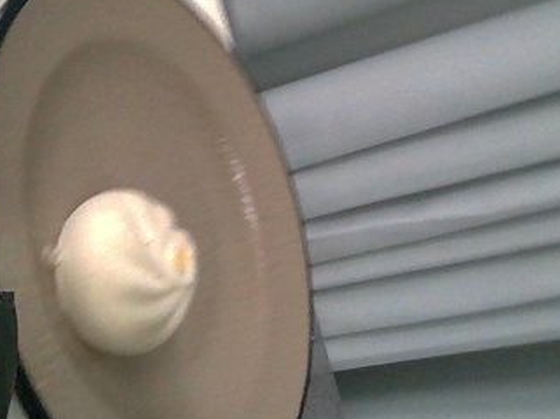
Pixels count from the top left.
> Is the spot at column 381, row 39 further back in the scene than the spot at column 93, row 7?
yes
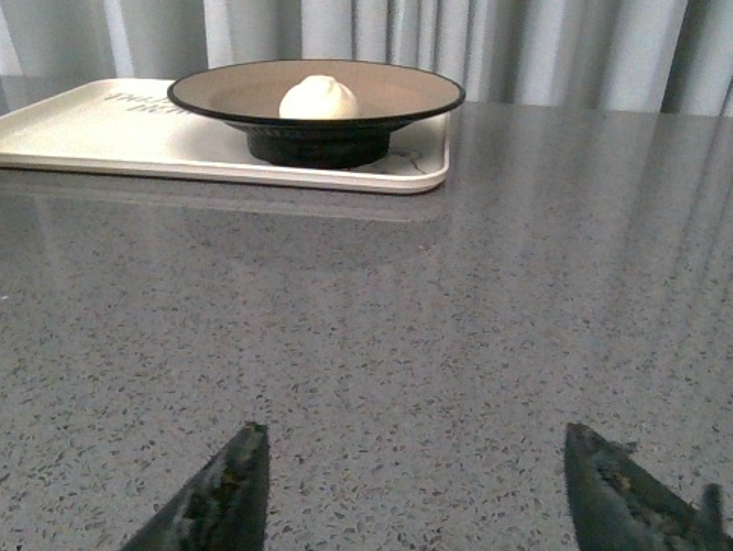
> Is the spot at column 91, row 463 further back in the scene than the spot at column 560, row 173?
no
